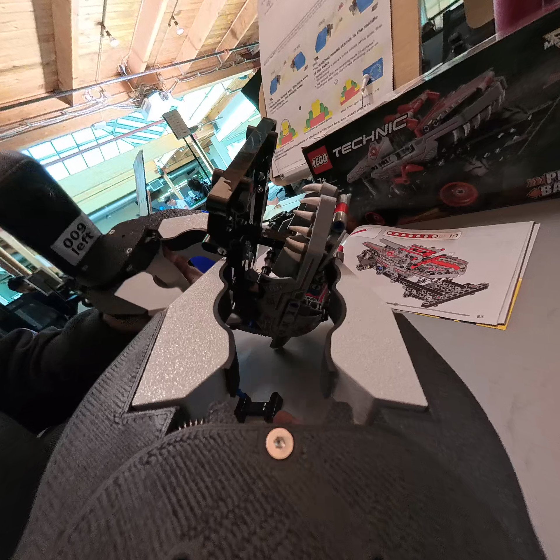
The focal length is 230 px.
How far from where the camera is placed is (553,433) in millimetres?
106

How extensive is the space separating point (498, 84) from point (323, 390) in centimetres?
28.2

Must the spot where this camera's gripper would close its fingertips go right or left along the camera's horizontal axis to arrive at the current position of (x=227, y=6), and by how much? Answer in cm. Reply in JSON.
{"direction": "left", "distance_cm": 98.1}

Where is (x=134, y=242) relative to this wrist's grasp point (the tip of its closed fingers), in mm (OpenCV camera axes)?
(-124, -17, 47)

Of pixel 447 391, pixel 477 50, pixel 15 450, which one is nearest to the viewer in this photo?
pixel 447 391

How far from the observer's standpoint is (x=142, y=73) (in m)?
4.054

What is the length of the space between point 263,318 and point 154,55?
636.9 cm

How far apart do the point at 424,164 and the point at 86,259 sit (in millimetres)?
346

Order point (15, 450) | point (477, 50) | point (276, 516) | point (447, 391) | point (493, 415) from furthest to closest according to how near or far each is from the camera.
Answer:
point (15, 450), point (477, 50), point (493, 415), point (447, 391), point (276, 516)

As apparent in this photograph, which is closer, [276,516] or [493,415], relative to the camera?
[276,516]

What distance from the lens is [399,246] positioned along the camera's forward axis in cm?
27.0

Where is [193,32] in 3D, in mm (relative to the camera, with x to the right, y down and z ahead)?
(-1644, -4698, 4465)

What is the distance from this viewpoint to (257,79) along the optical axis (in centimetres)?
169.0

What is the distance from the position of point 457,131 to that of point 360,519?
0.987ft

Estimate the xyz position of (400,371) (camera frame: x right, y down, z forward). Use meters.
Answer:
(0.035, 0.027, 0.069)

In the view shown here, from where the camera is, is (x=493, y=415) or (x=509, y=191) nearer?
(x=493, y=415)

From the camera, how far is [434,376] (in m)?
0.067

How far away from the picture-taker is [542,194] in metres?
0.219

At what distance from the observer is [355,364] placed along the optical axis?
0.232 feet

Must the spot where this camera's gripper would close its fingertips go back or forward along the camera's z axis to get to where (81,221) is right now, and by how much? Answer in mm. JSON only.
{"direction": "forward", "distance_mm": 42}

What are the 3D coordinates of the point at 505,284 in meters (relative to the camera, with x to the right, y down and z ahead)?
(0.167, 0.003, 0.174)

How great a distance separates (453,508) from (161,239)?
0.736 ft

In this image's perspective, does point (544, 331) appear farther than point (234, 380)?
Yes

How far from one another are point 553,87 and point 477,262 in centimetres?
13.8

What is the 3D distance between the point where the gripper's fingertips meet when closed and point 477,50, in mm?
245

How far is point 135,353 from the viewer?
74mm

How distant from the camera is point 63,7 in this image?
2.727 meters
